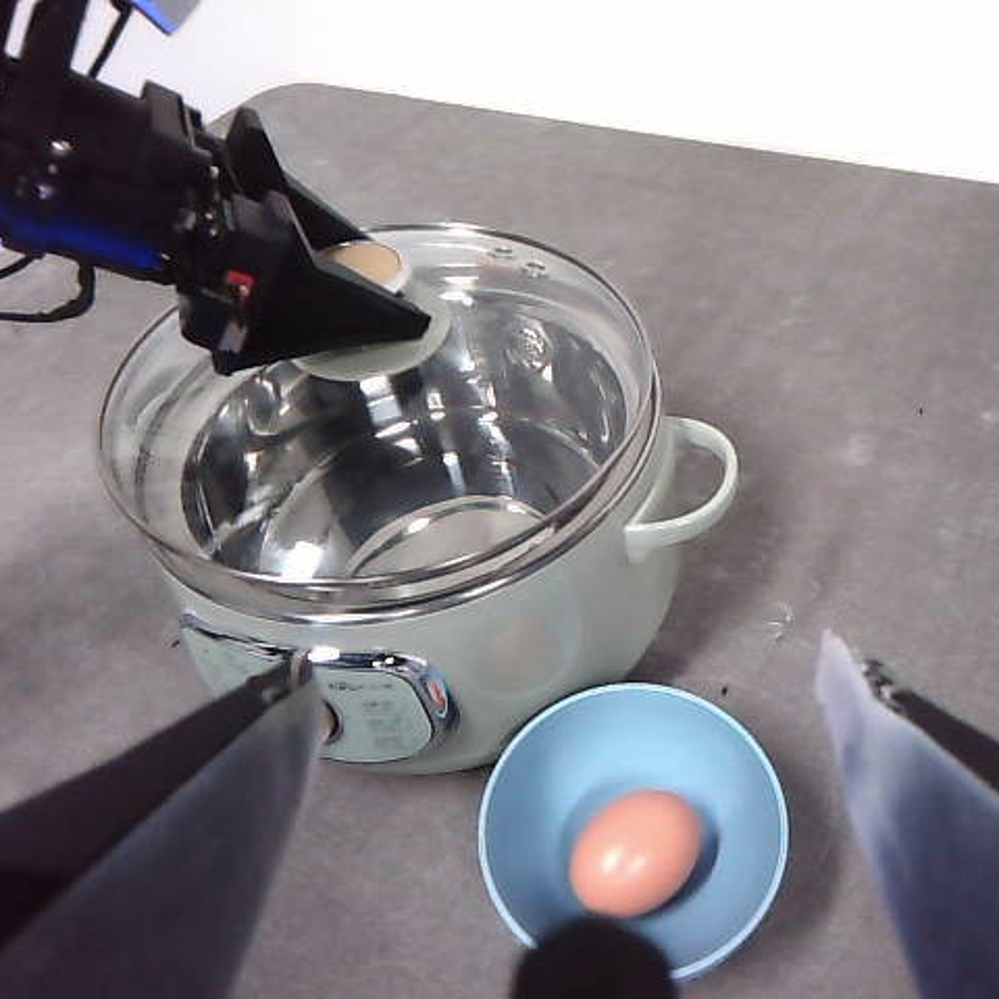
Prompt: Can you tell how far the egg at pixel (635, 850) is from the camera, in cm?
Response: 37.5 centimeters

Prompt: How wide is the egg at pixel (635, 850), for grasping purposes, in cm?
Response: 5.9 centimeters

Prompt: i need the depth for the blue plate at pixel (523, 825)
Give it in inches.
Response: 15.6 inches

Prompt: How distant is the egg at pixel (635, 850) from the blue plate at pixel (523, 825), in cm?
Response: 5.1 centimeters

